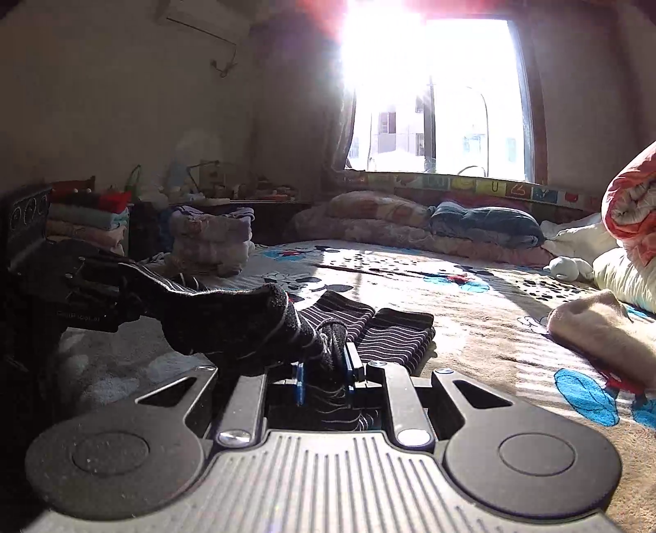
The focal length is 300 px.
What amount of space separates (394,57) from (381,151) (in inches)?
29.91

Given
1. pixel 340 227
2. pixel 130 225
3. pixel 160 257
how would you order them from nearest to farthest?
pixel 160 257, pixel 130 225, pixel 340 227

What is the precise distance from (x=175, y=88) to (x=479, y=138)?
2.054 m

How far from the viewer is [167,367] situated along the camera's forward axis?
1.006 feet

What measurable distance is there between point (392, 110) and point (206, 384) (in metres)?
2.203

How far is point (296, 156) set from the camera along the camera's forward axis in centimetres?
213.7

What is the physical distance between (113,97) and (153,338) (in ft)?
5.993

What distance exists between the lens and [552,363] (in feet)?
1.047

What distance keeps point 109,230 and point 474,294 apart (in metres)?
0.835

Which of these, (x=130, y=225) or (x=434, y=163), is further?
(x=434, y=163)

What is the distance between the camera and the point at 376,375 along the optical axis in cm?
10.1

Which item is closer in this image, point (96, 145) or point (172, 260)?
point (172, 260)

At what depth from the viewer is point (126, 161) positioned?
1.478m

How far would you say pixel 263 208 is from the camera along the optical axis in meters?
1.883

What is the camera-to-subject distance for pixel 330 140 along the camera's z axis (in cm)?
188.6

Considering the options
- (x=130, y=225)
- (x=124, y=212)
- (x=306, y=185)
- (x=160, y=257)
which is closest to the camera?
(x=124, y=212)

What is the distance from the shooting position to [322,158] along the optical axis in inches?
76.79

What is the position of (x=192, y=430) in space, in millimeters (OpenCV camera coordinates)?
(-31, 36, 61)

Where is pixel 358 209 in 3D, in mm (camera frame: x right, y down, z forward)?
(192, -364, 1620)

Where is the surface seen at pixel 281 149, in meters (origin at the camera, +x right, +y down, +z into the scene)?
(-0.314, -0.970, 2.187)

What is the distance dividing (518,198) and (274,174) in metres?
1.729

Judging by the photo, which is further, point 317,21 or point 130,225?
point 317,21

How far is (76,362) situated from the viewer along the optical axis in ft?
0.905
